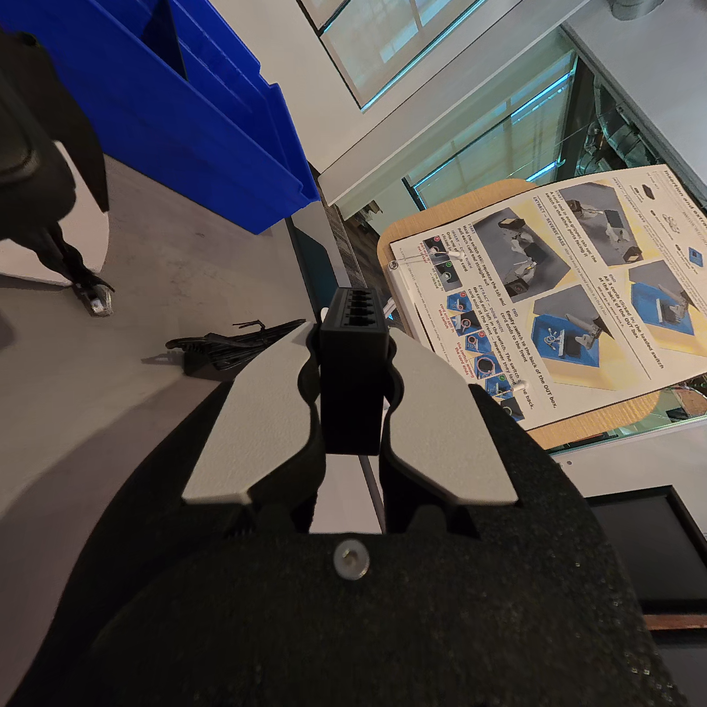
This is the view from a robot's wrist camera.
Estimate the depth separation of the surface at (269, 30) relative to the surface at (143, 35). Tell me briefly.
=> The surface at (269, 30) sits 180.7 centimeters further back.
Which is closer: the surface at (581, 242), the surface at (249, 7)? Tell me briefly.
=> The surface at (581, 242) is closer.
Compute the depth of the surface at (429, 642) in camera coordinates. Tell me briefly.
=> Looks like 4.1 centimeters.
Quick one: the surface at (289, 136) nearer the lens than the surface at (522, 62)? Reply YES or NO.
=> YES
